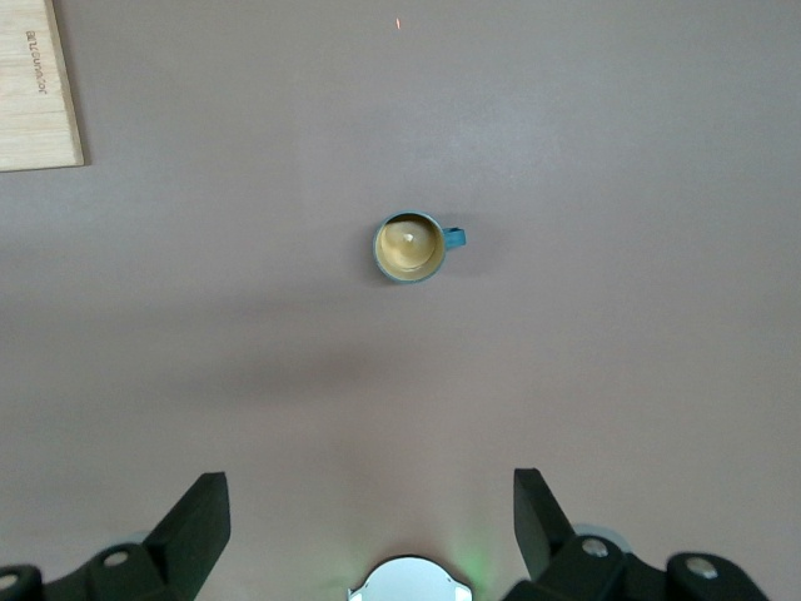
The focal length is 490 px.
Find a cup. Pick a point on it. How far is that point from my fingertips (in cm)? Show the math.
Where the fingertips would meet: at (371, 478), depth ≈ 16.4 cm
Cup: at (409, 243), depth ≈ 63.7 cm
Ahead = object depth − fingertip depth = 63.7 − 16.4 = 47.3 cm
Right of the fingertips ≈ 1.9 cm
Down from the fingertips ≈ -13.7 cm
Straight-line distance = √(ahead² + right² + down²) = √(47.3² + 1.9² + (-13.7)²) = 49.3 cm
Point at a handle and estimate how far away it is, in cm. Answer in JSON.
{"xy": [454, 237], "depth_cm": 61.3}
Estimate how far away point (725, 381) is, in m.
0.668
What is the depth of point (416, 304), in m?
0.660
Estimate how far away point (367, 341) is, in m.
0.672
